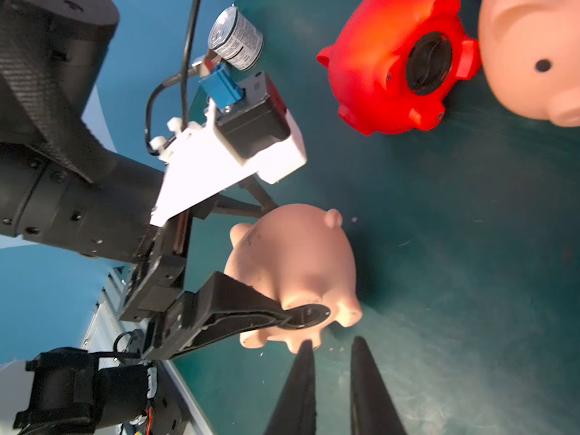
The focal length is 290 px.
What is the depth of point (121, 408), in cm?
36.5
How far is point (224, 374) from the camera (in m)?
0.340
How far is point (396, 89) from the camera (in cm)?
22.6
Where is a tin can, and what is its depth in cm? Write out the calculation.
Pixel: (236, 40)
Edges: (215, 22), (259, 55)
Size in the image = √((259 − 215)² + (55 − 22)²) = 55 px
True size ≈ 10.0 cm
Depth = focal length × true size / size in the image = 290 × 10.0 / 55 = 52.7 cm
